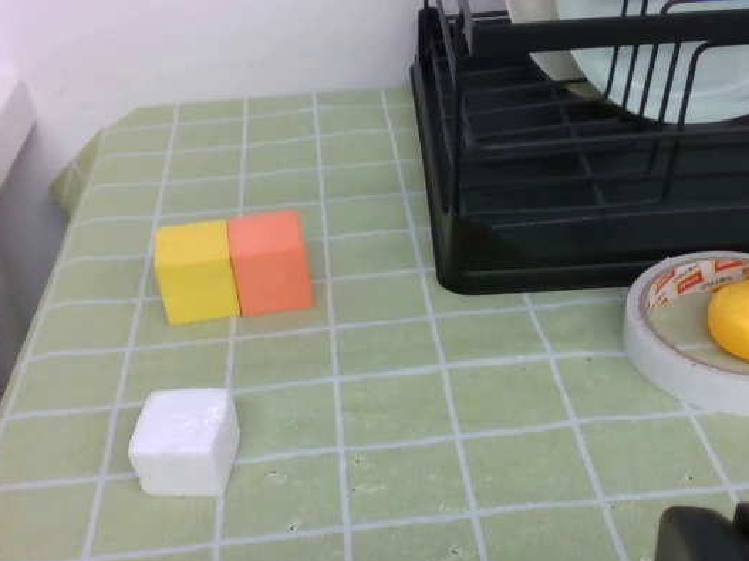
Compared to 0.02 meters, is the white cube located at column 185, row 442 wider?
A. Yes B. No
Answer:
A
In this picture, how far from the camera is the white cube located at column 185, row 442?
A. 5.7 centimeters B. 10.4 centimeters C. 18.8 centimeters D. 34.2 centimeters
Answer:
D
